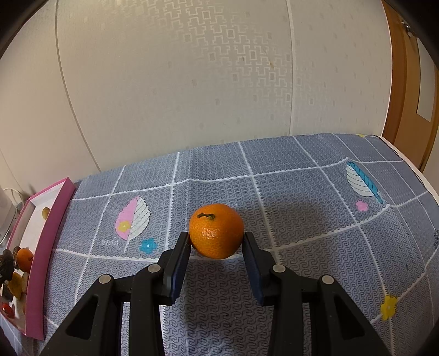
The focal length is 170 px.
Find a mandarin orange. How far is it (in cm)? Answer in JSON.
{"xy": [217, 231], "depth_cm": 10.4}
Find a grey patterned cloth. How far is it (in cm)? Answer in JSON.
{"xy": [302, 208], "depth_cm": 16.4}
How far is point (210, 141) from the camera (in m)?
0.28
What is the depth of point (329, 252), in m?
0.12
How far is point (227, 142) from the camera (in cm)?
28.9
